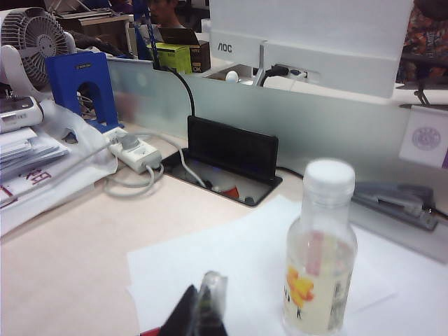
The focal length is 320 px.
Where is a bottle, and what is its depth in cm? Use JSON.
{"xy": [320, 251], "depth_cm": 27.7}
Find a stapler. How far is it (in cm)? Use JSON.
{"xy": [409, 203], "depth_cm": 48.9}
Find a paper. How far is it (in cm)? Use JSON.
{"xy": [245, 248], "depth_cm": 46.7}
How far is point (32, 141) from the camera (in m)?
0.642
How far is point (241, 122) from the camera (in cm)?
68.0
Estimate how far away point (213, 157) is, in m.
0.704
